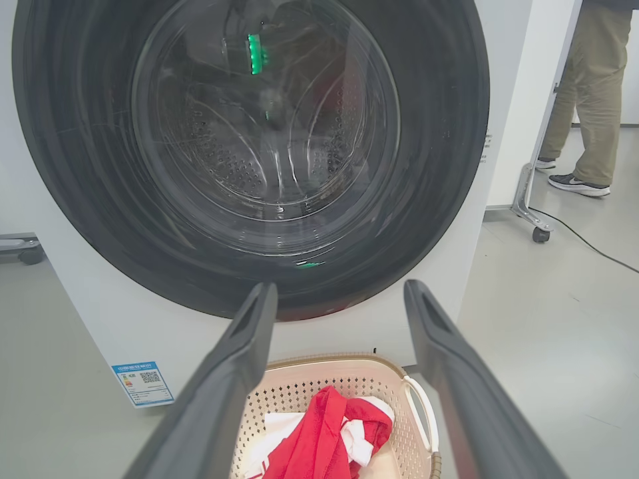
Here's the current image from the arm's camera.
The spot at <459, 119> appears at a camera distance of 0.35 m.
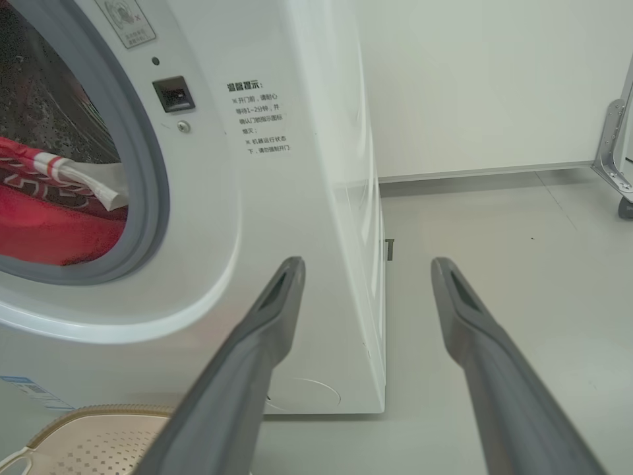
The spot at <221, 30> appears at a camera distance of 0.19 m.
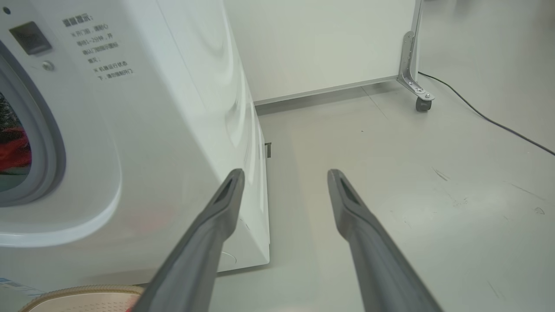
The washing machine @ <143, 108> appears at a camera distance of 0.19 m.
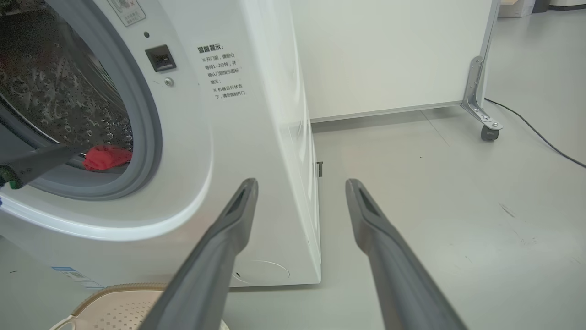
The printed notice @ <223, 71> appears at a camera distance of 0.20 m.
